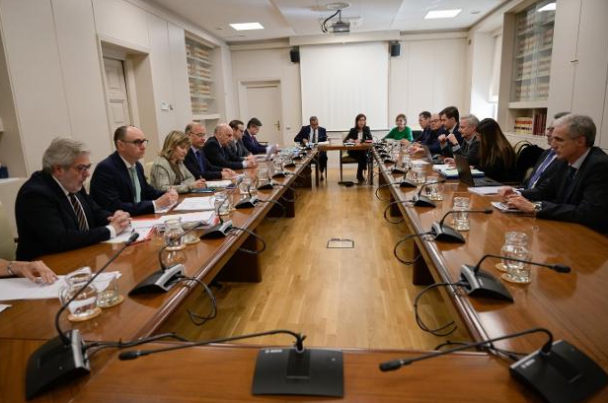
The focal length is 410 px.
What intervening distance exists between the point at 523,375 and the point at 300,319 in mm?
1731

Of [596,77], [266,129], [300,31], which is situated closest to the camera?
[596,77]

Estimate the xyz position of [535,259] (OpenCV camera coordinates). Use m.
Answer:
(0.85, 0.21, 1.49)

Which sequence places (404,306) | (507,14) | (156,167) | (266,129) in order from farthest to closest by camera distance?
(266,129)
(507,14)
(156,167)
(404,306)

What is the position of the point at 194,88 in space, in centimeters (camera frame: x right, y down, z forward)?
(-206, -215, 771)

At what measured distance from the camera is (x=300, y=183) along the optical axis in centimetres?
656

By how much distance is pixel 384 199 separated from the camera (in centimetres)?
576

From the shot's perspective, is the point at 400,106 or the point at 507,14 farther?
the point at 400,106

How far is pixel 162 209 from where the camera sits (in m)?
2.48

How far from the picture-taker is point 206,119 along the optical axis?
26.6 ft

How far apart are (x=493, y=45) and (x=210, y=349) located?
8306mm

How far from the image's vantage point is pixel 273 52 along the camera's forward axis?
346 inches

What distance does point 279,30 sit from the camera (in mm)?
7690

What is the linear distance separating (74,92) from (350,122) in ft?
19.1

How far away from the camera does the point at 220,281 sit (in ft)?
10.0

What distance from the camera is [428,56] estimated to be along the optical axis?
8.37m

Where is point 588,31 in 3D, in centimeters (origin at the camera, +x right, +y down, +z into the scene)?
(279, -167, 400)

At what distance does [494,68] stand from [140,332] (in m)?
8.22

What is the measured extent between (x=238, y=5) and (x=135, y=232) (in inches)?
190

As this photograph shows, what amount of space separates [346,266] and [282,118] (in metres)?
6.33

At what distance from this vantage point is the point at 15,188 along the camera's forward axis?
133 inches

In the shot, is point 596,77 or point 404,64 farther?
point 404,64

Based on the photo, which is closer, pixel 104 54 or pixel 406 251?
pixel 406 251
